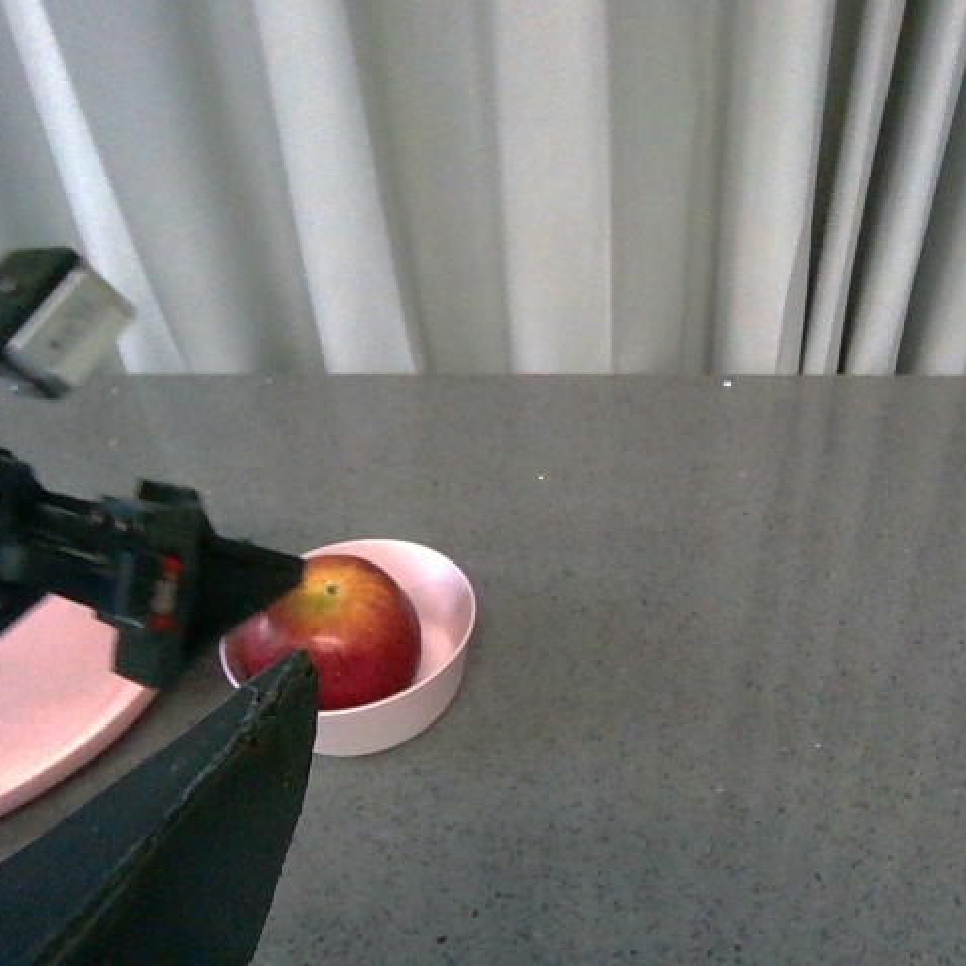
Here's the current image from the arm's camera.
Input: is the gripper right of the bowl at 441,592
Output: Yes.
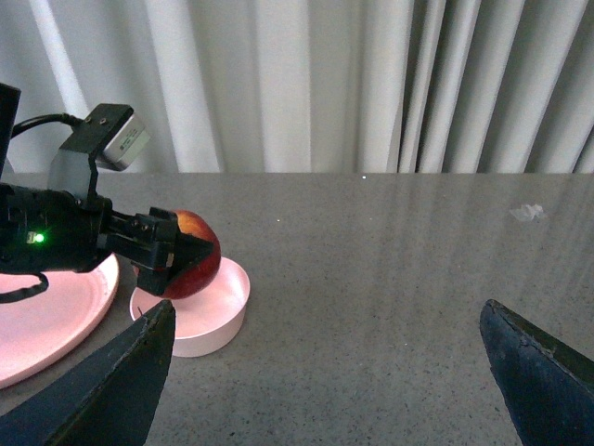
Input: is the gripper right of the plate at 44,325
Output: Yes.
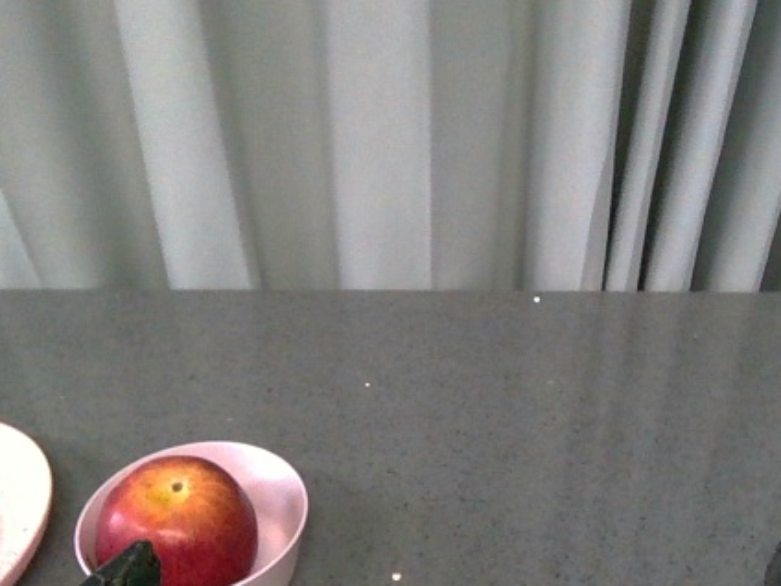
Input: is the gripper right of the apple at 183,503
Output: Yes.
